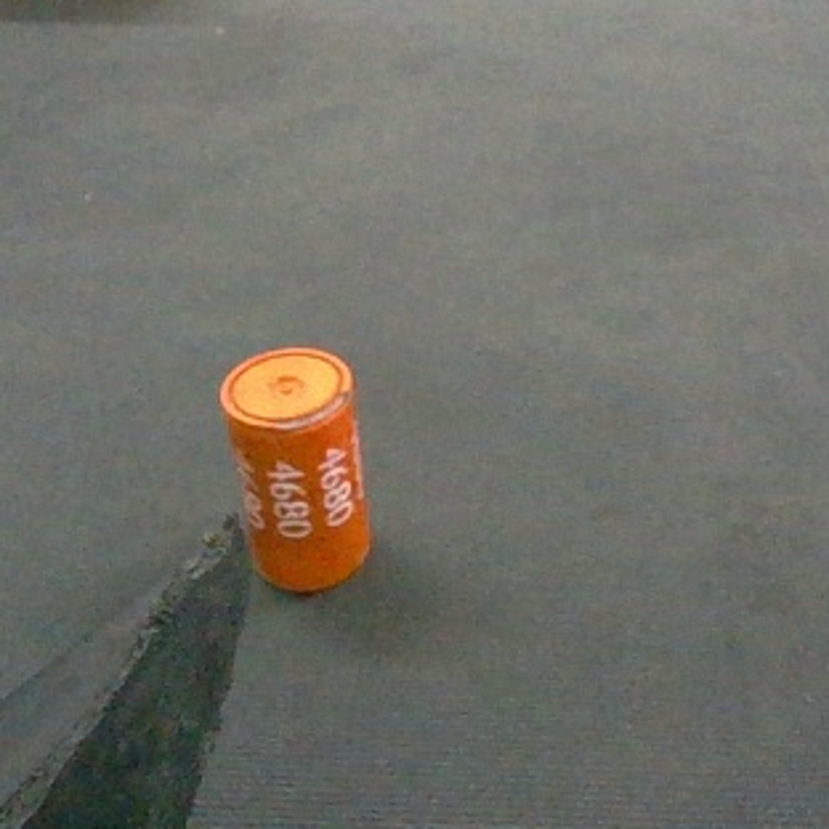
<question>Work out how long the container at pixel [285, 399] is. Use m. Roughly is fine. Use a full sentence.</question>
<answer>Measured end to end, the container at pixel [285, 399] is approximately 0.09 m.</answer>
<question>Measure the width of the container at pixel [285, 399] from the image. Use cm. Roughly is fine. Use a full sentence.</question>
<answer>The container at pixel [285, 399] has a width of 4 cm.</answer>
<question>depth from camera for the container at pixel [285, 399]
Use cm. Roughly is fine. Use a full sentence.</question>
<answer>The distance between the lens and the container at pixel [285, 399] is 37 cm.</answer>
